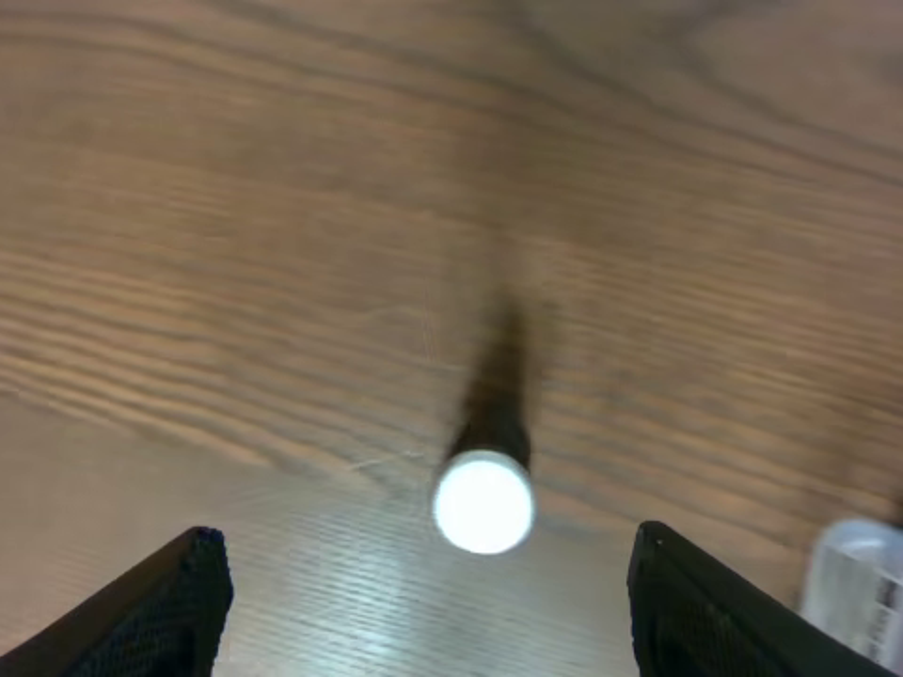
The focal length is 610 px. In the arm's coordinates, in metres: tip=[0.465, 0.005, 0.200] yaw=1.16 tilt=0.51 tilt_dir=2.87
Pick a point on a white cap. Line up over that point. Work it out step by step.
White cap: at (482, 489)
Spot straight below the gripper: (446, 428)
Gap right in the image: about 0.014 m
Gap up in the image: about -0.008 m
Image right, in the arm's axes = (cos(yaw), sin(yaw)) = (cos(1.16), sin(1.16)) = (0.399, 0.917)
Image up, in the arm's axes = (-sin(yaw), cos(yaw)) = (-0.917, 0.399)
Move = gap right * image right + gap up * image up = 0.014 * (0.399, 0.917) + (-0.008) * (-0.917, 0.399) = (0.013, 0.010) m
Target = tip + move = (0.465, 0.005) + (0.013, 0.010) = (0.478, 0.015) m
Length of the move = sqrt(0.013^2 + 0.010^2) = 0.016 m
Lined up already (within 0.02 m)? 0.016 < 0.02, so yes
